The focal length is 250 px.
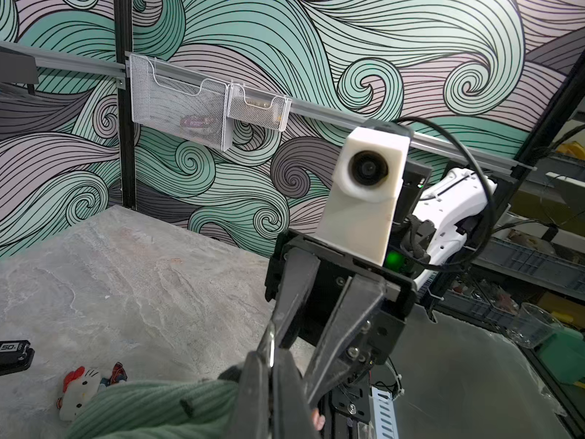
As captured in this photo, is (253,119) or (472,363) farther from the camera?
(472,363)

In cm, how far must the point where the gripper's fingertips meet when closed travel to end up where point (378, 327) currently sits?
10.6

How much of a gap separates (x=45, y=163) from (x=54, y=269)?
242 millimetres

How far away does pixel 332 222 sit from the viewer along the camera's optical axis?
0.182m

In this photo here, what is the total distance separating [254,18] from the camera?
59.1 centimetres

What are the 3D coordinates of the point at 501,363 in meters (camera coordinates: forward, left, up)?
(0.669, -0.523, -0.341)

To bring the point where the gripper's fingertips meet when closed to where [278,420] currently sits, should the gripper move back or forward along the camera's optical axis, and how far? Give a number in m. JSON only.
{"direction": "back", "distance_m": 0.031}

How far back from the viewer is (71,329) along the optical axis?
406 millimetres

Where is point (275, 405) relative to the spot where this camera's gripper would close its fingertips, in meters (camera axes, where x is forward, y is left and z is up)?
(-0.025, -0.004, 0.003)

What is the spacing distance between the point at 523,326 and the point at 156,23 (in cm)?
128.0

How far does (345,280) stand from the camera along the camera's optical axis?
166 millimetres

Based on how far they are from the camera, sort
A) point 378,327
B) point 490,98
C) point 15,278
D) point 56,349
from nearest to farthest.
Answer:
1. point 378,327
2. point 56,349
3. point 15,278
4. point 490,98

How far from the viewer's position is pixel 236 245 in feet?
2.750

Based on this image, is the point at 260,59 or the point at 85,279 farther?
the point at 260,59

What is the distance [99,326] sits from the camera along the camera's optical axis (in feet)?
1.401

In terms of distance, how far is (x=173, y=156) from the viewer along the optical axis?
0.750 m

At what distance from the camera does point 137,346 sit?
0.419 metres

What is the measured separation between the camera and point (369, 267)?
17.3 cm

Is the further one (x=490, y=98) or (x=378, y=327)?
(x=490, y=98)

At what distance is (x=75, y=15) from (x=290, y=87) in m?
0.512

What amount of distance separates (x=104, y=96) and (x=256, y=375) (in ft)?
2.731

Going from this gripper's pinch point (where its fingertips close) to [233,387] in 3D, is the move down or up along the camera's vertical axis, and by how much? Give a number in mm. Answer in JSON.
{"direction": "down", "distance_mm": 22}

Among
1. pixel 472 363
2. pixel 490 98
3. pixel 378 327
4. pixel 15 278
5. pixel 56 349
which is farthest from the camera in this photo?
pixel 472 363

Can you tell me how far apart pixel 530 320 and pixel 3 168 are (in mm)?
1342

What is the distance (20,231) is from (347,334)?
30.32 inches

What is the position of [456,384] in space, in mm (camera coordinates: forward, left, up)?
(568, -353, -337)

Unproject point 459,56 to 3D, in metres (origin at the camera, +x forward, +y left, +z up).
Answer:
(0.566, -0.351, 0.325)
